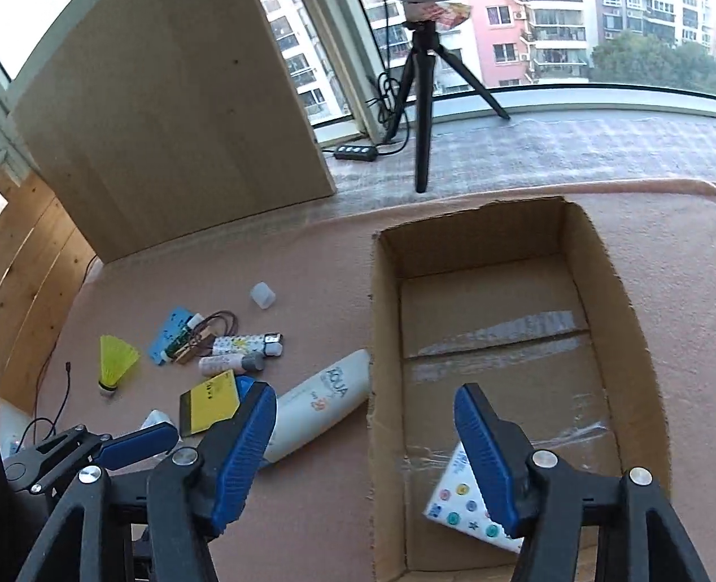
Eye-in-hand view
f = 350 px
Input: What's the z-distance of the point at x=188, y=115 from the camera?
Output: Approx. 37.1 cm.
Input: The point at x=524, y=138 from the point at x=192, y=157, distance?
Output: Approx. 44.6 cm.
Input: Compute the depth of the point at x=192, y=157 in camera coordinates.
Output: Approx. 41.6 cm.
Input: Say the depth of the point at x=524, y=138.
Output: Approx. 38.8 cm.
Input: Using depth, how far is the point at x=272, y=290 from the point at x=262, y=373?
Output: Approx. 9.8 cm.
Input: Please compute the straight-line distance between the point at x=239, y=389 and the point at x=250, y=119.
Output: Approx. 30.7 cm.
